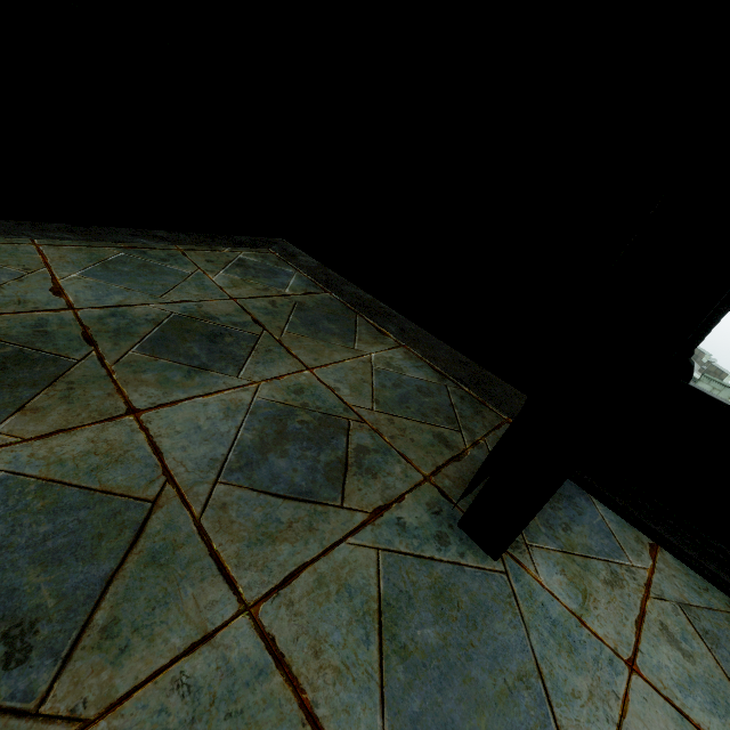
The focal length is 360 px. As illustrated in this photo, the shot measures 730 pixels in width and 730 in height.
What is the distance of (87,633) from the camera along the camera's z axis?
46.7 inches

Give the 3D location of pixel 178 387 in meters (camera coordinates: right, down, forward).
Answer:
(-1.15, 0.14, 2.25)

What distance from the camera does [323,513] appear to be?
181 cm

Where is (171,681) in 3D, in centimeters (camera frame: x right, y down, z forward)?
(-61, 100, 115)

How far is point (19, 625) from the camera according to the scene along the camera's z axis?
116 cm

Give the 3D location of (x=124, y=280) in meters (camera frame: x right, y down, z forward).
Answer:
(-2.06, -0.73, 3.14)

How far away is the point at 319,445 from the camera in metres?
2.20

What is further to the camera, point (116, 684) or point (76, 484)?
point (76, 484)

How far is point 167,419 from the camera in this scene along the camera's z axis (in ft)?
6.62

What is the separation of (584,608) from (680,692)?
1.41ft

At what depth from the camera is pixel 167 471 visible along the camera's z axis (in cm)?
175

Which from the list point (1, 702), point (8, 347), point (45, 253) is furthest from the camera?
point (45, 253)

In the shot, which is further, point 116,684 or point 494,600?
point 494,600

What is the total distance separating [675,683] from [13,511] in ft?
9.47

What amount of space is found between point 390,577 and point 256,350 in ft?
6.12

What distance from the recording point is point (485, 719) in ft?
4.31

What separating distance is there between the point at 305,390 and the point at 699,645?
2550 millimetres

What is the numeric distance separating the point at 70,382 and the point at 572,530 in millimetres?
3048

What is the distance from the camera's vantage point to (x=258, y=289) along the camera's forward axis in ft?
12.4

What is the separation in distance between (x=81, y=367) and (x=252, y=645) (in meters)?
1.81

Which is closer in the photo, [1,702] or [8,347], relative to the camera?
[1,702]

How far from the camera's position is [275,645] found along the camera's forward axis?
4.30 ft

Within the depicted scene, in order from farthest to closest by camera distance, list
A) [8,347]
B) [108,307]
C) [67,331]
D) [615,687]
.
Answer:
[108,307] > [67,331] > [8,347] > [615,687]
